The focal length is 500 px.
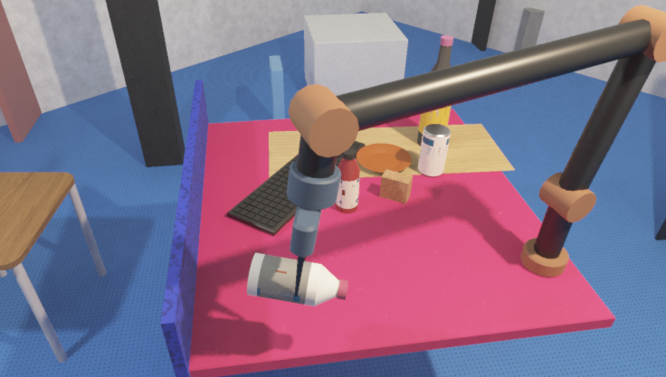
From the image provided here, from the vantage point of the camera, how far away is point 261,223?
1082 millimetres

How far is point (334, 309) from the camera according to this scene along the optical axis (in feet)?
2.993

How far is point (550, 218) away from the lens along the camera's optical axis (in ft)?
3.081

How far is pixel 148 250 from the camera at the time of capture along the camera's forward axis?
2.013 metres

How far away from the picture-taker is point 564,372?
63.10 inches

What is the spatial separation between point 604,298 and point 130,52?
2.166m

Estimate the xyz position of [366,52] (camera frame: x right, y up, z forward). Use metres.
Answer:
(0.196, 0.785, 2.874)

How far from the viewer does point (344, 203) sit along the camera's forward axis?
1.124 metres

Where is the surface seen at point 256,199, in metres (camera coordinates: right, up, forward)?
(-0.178, -0.025, 1.147)

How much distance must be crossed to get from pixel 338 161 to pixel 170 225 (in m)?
1.143

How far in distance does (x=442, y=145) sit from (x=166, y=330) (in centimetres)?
77.1

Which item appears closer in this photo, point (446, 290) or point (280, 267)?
point (280, 267)

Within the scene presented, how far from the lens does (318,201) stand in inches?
25.18

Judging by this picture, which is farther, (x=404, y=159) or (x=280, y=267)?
(x=404, y=159)

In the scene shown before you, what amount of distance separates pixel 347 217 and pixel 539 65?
565 mm

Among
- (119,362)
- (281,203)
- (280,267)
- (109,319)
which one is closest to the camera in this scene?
(280,267)

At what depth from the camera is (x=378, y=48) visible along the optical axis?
2.870m
